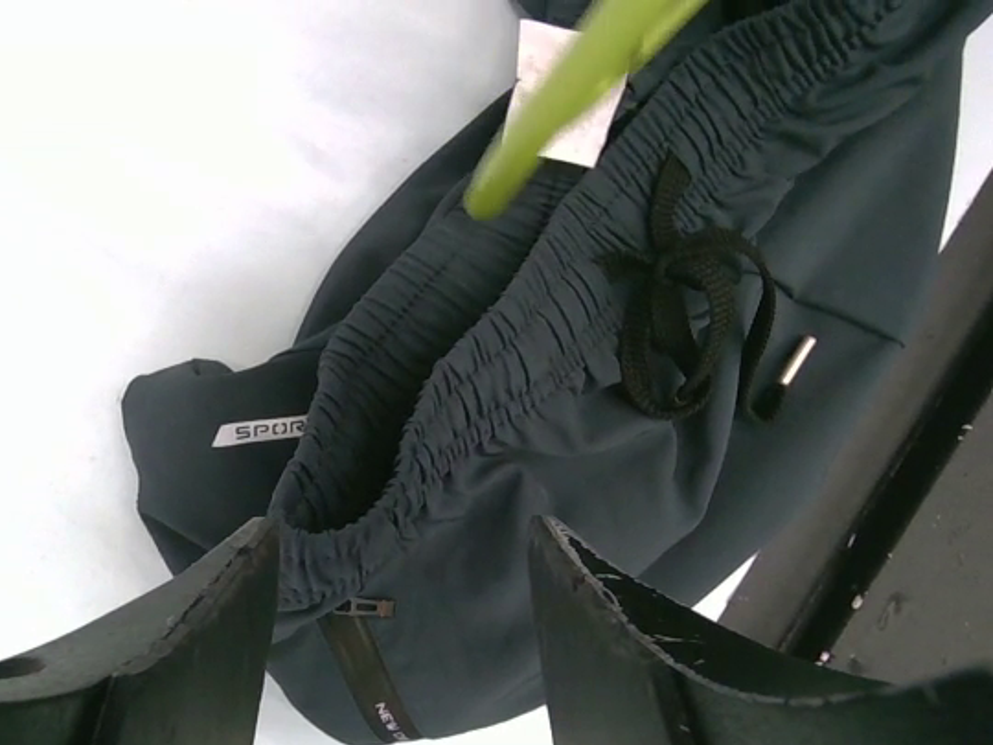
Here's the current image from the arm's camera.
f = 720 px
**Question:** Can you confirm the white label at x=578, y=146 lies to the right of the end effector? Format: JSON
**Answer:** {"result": true}

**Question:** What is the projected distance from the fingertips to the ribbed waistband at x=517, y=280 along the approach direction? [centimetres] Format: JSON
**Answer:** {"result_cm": 8.3}

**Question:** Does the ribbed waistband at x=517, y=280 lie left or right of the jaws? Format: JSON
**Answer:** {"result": "right"}

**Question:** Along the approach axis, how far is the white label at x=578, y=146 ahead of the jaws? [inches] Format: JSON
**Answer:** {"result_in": 4.9}

